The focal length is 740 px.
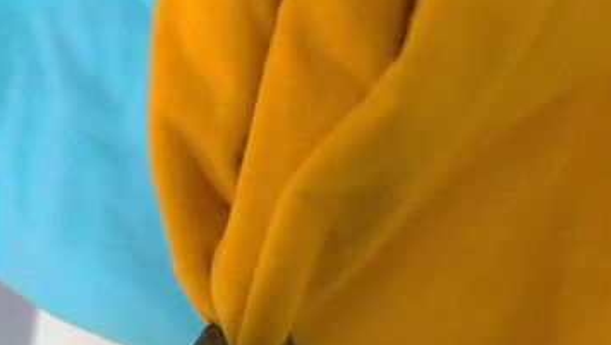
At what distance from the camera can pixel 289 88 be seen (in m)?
0.13

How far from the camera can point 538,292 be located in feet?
0.55

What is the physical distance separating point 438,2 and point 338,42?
0.059 ft

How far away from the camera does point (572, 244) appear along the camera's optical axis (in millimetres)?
172

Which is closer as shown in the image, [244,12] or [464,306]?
[244,12]

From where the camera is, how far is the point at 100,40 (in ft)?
0.91

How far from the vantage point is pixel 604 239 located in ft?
0.57

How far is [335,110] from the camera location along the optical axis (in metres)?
0.13

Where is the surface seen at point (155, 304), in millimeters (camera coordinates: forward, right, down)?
(243, -51, 44)

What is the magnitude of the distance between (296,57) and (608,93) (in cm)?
8.4

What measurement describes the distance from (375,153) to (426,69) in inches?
0.66

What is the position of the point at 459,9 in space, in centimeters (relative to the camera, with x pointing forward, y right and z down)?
(13.0, 2.6, -2.7)

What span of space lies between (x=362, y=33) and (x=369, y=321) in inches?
2.35

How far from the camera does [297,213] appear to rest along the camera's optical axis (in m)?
0.12

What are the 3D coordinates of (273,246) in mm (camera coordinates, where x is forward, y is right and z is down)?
(123, -5, 12)

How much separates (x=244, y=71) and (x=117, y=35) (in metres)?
0.16

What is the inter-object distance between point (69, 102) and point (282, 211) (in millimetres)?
184

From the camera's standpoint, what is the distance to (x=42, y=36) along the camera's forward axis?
0.974 ft

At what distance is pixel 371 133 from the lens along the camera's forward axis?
0.418ft
